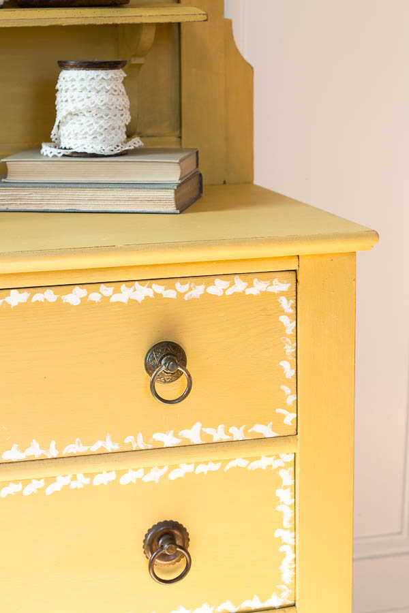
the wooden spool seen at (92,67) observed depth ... 44.6in
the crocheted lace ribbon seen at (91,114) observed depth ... 45.2in
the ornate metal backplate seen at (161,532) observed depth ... 40.8in
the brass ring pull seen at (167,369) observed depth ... 38.4in
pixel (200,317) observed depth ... 39.4in
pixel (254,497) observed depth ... 41.3in
